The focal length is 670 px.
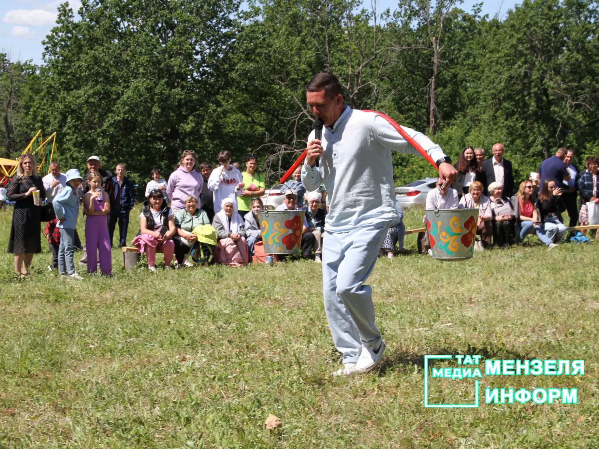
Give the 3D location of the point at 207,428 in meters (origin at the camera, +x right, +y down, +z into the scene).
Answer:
(-0.58, 1.29, 4.20)

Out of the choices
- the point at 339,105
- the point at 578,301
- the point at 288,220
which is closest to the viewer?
the point at 339,105

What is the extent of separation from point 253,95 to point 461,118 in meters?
13.2

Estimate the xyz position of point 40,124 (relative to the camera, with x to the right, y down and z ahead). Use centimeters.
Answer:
(-1532, -594, 3952)

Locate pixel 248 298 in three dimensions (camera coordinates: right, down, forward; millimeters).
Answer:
(-630, 909, 8197)

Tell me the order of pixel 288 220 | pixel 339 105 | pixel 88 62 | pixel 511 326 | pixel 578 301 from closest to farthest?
pixel 339 105 < pixel 511 326 < pixel 578 301 < pixel 288 220 < pixel 88 62

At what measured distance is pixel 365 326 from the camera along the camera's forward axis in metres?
4.93

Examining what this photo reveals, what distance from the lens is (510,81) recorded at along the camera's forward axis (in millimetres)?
36814

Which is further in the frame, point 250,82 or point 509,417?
point 250,82

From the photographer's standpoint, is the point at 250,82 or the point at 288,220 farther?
the point at 250,82

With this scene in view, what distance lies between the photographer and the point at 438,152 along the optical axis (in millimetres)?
4640

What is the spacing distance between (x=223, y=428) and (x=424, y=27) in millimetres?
41684

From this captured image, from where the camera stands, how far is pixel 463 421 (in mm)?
4147

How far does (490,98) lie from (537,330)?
1324 inches

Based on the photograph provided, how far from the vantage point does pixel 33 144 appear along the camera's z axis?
42.2 m

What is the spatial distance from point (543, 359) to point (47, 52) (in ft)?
129

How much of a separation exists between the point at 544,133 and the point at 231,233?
1119 inches

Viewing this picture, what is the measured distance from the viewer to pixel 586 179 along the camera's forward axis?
14425 mm

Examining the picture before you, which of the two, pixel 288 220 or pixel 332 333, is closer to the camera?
pixel 332 333

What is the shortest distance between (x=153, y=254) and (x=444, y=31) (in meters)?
36.8

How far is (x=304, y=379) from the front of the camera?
4.96 metres

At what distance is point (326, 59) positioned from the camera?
40388 mm

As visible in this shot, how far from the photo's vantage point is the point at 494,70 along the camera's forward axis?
37.5m
